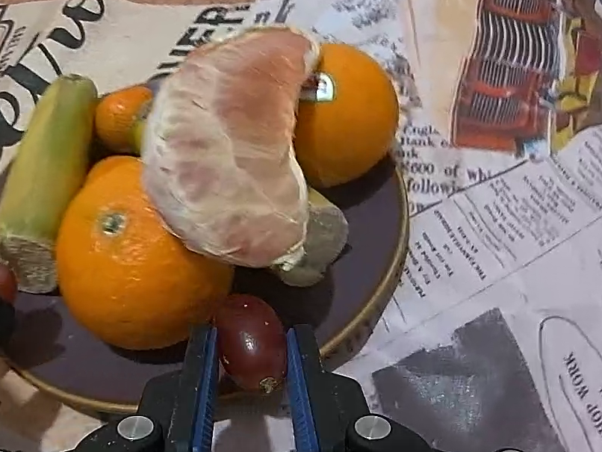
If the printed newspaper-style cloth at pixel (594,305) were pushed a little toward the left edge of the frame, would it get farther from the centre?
No
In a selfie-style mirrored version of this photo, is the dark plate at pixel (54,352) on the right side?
Yes
